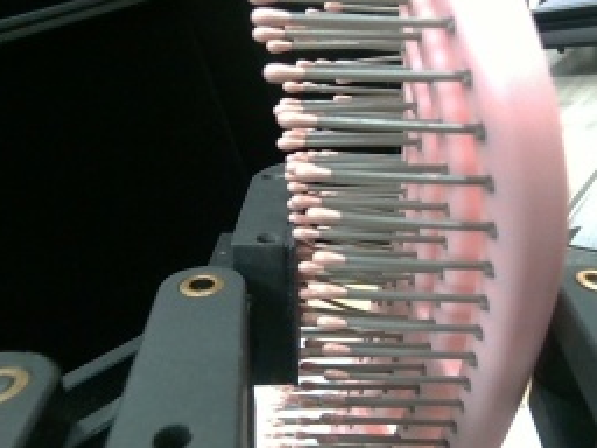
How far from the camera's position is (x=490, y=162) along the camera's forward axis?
2.51 inches

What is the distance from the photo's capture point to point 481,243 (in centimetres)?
6.9

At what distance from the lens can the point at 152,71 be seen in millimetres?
1199

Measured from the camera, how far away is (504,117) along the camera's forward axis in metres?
0.061

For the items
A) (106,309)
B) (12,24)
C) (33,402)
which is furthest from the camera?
(106,309)

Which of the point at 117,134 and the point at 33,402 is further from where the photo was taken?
the point at 117,134

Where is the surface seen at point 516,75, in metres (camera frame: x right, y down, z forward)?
(0.027, -0.018, 0.060)

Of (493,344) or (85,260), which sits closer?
(493,344)

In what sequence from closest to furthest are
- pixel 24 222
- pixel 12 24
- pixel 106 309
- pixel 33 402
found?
pixel 33 402 < pixel 12 24 < pixel 24 222 < pixel 106 309

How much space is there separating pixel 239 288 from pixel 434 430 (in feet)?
0.134

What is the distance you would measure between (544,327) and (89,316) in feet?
4.210

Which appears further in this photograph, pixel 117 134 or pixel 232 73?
pixel 232 73

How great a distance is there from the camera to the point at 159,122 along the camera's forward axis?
1235 millimetres

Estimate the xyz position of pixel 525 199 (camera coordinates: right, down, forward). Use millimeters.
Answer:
(29, -3, 62)

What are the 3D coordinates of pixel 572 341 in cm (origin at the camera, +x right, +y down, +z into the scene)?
(3.8, 1.6, 6.7)

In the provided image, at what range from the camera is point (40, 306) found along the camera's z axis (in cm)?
115.9

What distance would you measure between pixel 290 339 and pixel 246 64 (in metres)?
1.296

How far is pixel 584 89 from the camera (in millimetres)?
2737

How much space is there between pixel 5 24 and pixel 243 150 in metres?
0.608

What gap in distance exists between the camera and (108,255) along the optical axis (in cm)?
122.2

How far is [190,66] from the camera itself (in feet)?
4.114

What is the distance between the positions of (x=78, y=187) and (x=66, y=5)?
376 mm

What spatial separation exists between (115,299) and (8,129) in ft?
1.468
